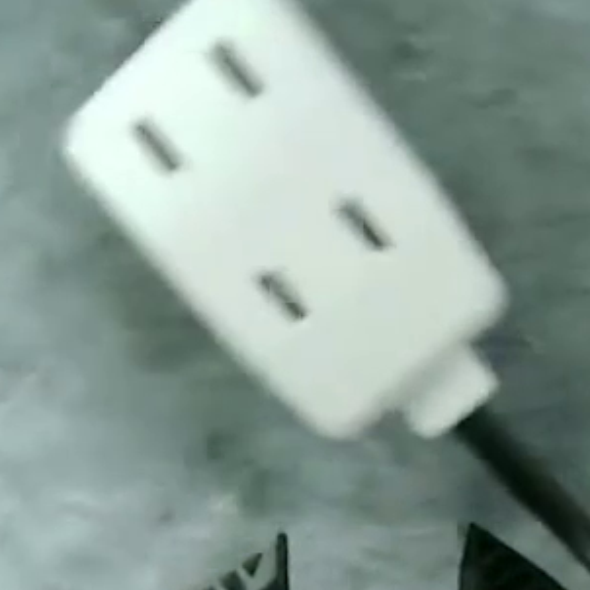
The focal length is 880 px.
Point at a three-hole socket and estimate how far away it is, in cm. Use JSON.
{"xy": [227, 57], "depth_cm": 9.6}
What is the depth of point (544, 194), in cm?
11.8
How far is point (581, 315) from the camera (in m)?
0.122
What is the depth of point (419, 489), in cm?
13.0
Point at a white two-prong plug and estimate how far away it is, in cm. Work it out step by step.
Location: (235, 149)
Edges: (148, 41), (461, 416)
Size in the image = √((461 - 148)² + (416 - 41)²) = 488 px
True size ≈ 5.6 cm
Distance from the camera = focal length × true size / size in the image = 880 × 5.6 / 488 = 10.1 cm
